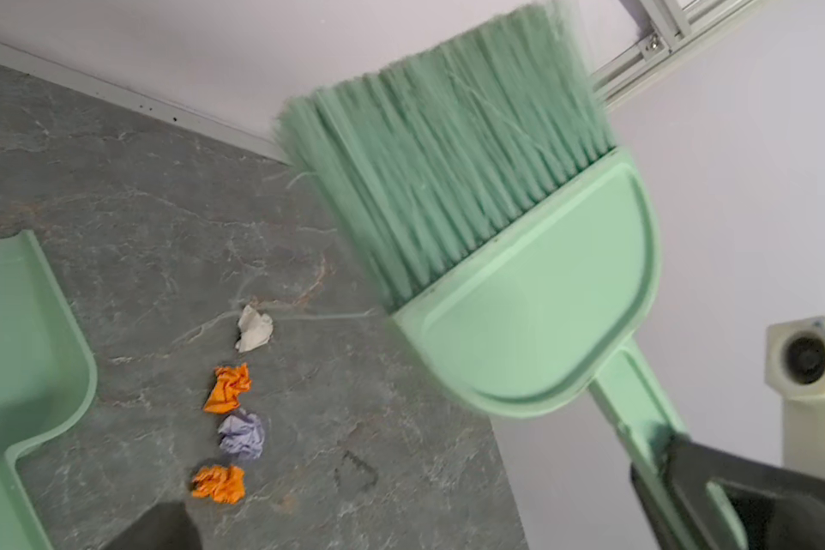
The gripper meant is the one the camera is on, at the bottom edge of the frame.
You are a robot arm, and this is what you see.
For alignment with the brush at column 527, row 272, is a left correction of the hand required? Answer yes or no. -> no
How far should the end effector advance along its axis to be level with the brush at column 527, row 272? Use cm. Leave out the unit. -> 9.1
